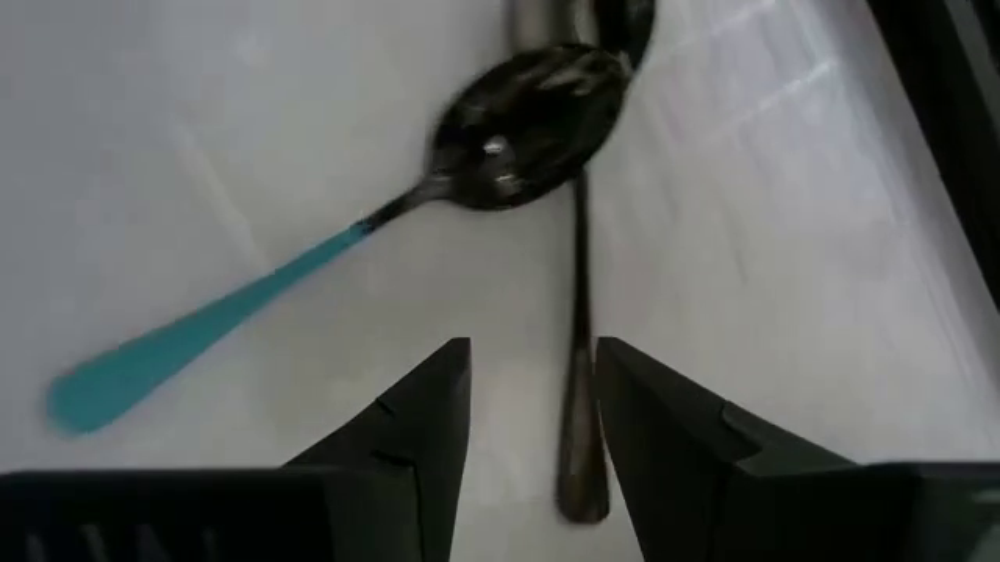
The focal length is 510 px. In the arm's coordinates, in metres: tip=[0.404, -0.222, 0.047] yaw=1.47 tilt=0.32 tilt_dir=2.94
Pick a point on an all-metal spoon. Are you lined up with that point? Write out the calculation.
All-metal spoon: pixel (582, 359)
Spot straight below the gripper: (530, 334)
Offset right in the picture ≈ 0.016 m
Offset up in the picture ≈ -0.007 m
Picture right, in the arm's axes = (cos(yaw), sin(yaw)) = (cos(1.47), sin(1.47)) = (0.101, 0.995)
Picture up, in the arm's axes = (-sin(yaw), cos(yaw)) = (-0.995, 0.101)
Move = offset right × picture right + offset up × picture up = 0.016 × (0.101, 0.995) + (-0.007) × (-0.995, 0.101) = (0.009, 0.015) m
New position = tip + move = (0.404, -0.222) + (0.009, 0.015) = (0.413, -0.207) m
Distance to move = √(0.009² + 0.015²) = 0.017 m
Lined up (within 0.02 m)? 0.017 < 0.02, so yes
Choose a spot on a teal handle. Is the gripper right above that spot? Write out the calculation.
Teal handle: pixel (232, 308)
Spot straight below the gripper: (530, 334)
Offset right in the picture ≈ -0.086 m
Offset up in the picture ≈ 0.009 m
Picture right, in the arm's axes = (cos(yaw), sin(yaw)) = (cos(1.47), sin(1.47)) = (0.101, 0.995)
Picture up, in the arm's axes = (-sin(yaw), cos(yaw)) = (-0.995, 0.101)
Move = offset right × picture right + offset up × picture up = -0.086 × (0.101, 0.995) + 0.009 × (-0.995, 0.101) = (-0.018, -0.085) m
New position = tip + move = (0.404, -0.222) + (-0.018, -0.085) = (0.386, -0.307) m
Distance to move = √((-0.018)² + (-0.085)²) = 0.087 m
Lined up (within 0.02 m)? 0.087 ≥ 0.02, so no
